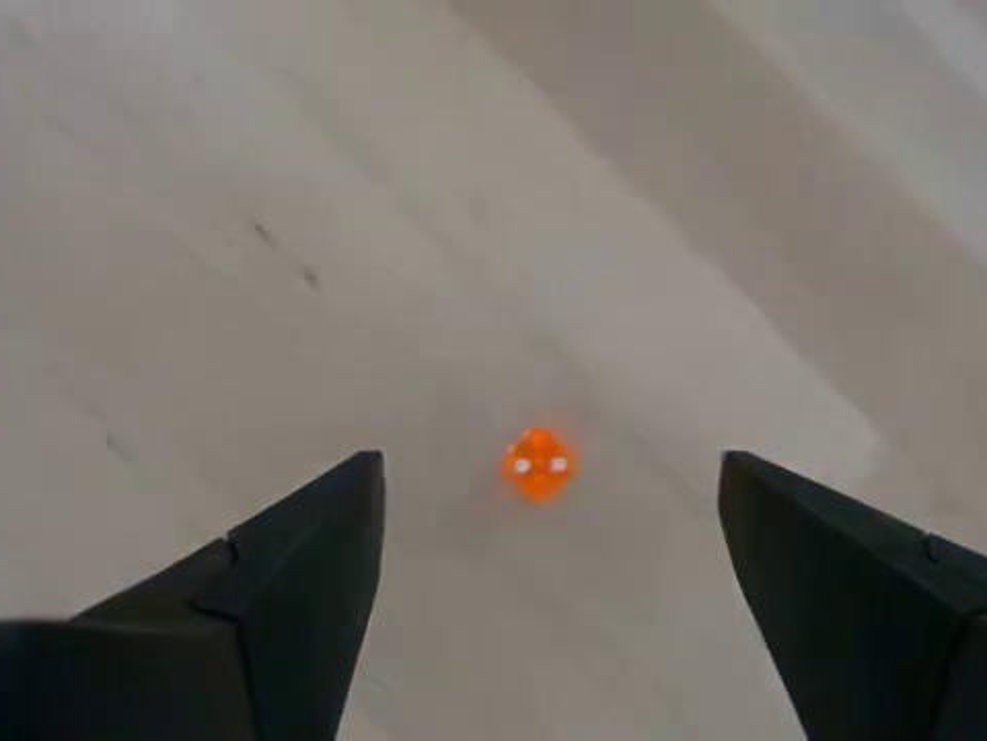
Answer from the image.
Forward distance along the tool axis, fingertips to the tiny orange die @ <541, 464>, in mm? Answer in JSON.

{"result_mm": 53}

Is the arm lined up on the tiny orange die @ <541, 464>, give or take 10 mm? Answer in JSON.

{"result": false}

